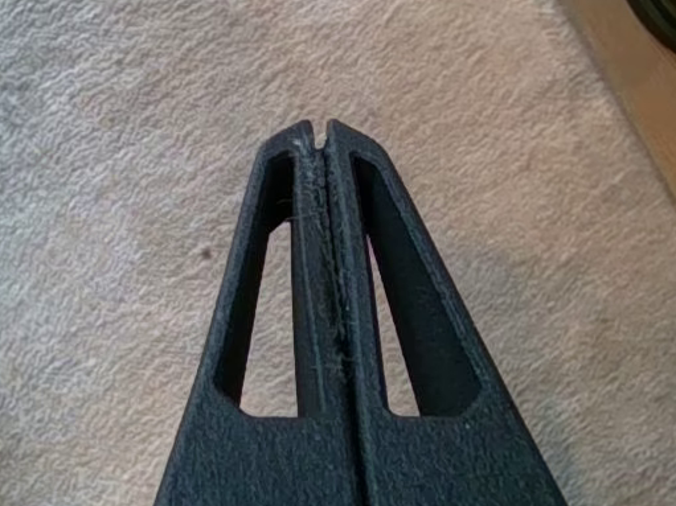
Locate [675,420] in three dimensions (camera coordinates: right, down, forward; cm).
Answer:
(25.2, 12.7, 69.6)

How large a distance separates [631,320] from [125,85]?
1.394ft

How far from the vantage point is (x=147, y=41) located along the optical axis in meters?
0.641

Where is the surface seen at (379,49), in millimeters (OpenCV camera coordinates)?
(29, -156, 664)

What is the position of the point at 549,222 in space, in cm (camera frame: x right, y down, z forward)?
(15.8, -2.4, 68.2)

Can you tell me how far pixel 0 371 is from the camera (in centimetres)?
62.9

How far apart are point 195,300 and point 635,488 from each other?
0.362 metres

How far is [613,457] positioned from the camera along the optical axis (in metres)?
0.691

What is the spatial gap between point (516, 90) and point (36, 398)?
1.418ft

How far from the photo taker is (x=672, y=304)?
2.280ft

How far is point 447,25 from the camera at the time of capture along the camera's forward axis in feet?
2.202

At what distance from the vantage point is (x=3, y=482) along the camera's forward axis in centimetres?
63.1

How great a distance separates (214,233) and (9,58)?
20.4 cm

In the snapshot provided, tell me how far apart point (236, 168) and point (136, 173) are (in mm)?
77

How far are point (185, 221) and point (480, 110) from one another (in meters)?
0.241

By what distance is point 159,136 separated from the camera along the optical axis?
2.109 ft

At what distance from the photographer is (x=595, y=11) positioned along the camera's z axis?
0.688 meters

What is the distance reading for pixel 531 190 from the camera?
0.680 m
